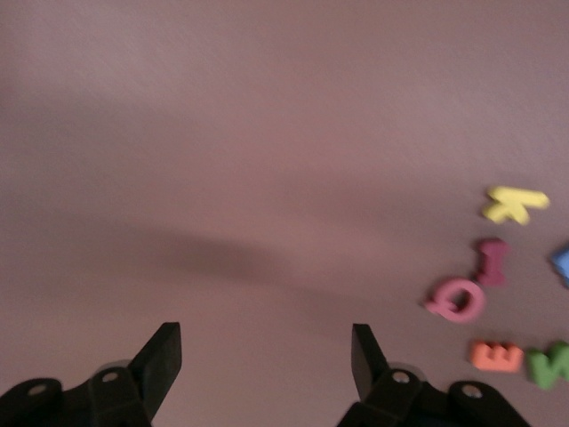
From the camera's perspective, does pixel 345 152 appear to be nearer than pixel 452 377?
Yes

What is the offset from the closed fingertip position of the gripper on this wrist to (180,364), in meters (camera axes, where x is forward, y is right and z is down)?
(-0.009, -0.038, 0.004)

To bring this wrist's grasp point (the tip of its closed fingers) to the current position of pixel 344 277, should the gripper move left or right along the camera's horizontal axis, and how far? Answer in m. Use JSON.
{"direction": "right", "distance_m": 0.051}

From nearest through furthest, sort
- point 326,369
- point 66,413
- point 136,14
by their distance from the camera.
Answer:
point 66,413, point 136,14, point 326,369

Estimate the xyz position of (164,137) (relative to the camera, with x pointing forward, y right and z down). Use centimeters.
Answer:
(22.1, -7.9, -5.1)

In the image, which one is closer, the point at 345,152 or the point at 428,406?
the point at 428,406

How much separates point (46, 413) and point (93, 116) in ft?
0.587

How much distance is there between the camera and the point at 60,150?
224mm

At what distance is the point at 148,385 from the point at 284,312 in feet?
0.463

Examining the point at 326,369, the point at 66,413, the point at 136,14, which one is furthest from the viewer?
the point at 326,369

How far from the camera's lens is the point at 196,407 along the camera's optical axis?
0.275 m

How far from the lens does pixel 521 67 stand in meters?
0.208

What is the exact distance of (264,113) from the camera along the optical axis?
0.711 ft

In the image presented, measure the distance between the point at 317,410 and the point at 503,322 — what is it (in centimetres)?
15.8

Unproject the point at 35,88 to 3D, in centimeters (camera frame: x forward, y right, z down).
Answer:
(21.4, -15.8, -8.1)

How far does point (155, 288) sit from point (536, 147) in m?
0.276

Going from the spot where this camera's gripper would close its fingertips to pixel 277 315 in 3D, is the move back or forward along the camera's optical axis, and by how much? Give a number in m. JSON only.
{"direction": "forward", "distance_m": 0.089}

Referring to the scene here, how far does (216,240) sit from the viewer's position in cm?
23.9

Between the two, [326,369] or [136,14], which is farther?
[326,369]

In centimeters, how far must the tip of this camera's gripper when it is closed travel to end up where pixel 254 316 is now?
9.1

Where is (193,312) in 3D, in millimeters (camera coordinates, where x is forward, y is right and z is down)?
(253, -69, 70)

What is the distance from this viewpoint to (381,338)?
25.7 centimetres

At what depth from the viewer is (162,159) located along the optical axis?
225 mm

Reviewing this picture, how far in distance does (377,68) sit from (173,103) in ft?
0.420

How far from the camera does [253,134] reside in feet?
0.722

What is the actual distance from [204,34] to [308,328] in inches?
8.24

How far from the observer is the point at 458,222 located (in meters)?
0.234
